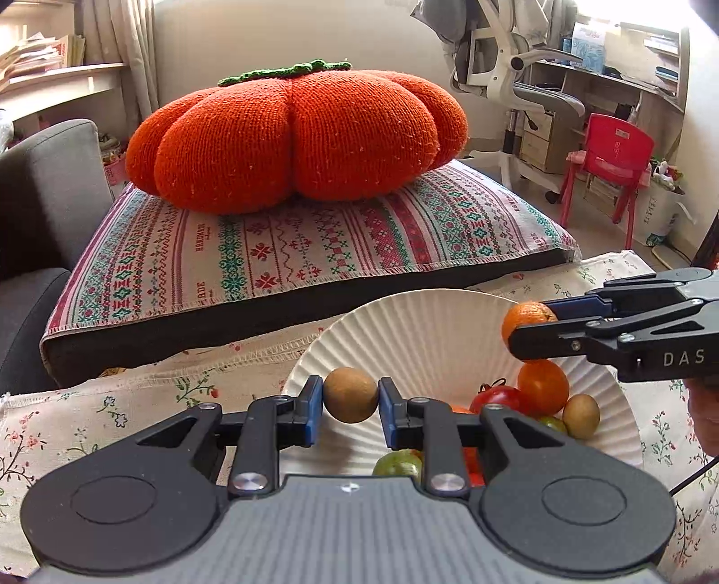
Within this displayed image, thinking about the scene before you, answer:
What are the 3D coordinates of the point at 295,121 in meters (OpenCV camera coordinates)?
(-0.039, -0.135, 0.214)

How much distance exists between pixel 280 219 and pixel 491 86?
46.31 inches

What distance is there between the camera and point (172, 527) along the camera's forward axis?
0.041 metres

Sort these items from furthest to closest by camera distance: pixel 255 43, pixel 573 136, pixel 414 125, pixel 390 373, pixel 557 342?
pixel 573 136 → pixel 255 43 → pixel 414 125 → pixel 390 373 → pixel 557 342

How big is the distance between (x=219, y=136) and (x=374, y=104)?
0.113m

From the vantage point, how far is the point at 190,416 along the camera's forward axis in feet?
0.284

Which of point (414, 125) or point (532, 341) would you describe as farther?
point (414, 125)

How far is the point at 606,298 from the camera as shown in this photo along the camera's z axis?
16.3 cm

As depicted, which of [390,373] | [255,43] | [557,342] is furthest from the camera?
[255,43]

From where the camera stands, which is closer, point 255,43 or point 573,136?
point 255,43

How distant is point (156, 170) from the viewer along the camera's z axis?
223mm

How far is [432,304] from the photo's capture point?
0.225 meters

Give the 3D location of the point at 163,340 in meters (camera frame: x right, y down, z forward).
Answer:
(-0.138, 0.025, 0.221)

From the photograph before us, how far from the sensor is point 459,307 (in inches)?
8.86

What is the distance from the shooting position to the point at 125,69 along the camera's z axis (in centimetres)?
103.3

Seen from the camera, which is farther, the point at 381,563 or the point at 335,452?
the point at 335,452

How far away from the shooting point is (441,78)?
1.651m

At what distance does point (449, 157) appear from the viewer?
292 mm

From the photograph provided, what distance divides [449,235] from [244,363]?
0.653 feet

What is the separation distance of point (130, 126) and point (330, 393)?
1830mm

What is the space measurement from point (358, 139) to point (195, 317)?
6.79 inches

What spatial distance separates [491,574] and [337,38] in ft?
6.638

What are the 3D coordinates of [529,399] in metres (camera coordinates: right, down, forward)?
(0.105, 0.054, 0.171)
